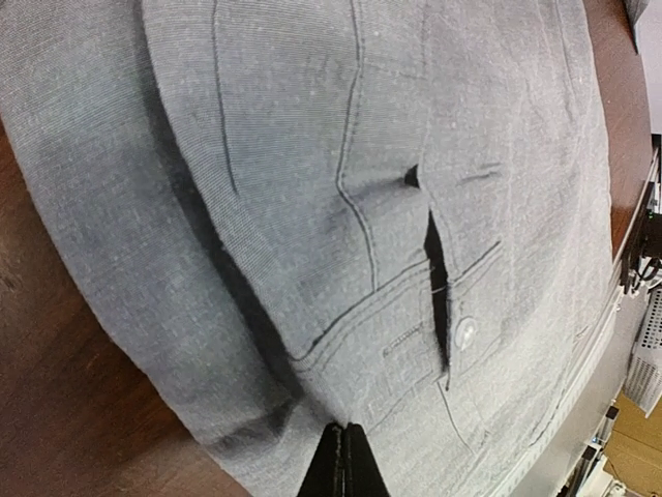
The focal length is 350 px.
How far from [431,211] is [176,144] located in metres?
0.08

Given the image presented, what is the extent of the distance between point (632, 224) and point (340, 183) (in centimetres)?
44.5

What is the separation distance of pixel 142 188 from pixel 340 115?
0.05 metres

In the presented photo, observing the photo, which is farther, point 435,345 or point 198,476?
point 435,345

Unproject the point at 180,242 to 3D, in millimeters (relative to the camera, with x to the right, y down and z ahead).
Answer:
(-37, -4, 74)

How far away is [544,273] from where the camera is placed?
169 millimetres

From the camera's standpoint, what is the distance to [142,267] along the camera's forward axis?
0.07 metres

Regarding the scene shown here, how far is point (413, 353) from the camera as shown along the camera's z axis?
0.398ft

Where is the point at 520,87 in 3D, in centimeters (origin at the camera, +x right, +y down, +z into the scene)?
(8.2, -7.8, 13.0)

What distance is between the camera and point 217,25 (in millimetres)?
63

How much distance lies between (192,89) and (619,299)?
478 millimetres

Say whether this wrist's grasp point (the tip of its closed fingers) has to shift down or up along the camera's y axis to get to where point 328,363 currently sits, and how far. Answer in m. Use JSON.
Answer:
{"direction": "up", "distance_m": 0.023}

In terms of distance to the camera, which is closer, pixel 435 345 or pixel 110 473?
pixel 110 473

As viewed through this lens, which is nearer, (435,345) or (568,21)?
(435,345)

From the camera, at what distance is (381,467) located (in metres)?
0.13

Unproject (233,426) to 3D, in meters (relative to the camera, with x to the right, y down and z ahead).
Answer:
(-0.031, 0.049, 0.091)

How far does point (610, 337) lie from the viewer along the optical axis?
0.36 metres

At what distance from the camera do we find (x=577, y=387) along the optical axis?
306 mm

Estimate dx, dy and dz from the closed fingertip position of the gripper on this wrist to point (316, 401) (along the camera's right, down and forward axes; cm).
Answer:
(-0.8, -1.0, 0.6)

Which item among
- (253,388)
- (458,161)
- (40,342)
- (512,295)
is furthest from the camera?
(512,295)

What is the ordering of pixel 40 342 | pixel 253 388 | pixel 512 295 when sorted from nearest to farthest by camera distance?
pixel 40 342 → pixel 253 388 → pixel 512 295

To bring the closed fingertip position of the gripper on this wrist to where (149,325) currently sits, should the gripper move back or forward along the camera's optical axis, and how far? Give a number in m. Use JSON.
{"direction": "back", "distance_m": 0.019}

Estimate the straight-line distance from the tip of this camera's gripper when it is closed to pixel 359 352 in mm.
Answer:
27

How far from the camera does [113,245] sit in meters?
0.07

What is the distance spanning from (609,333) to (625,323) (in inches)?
5.05

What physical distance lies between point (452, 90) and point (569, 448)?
0.56m

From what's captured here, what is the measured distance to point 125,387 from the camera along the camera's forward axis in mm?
77
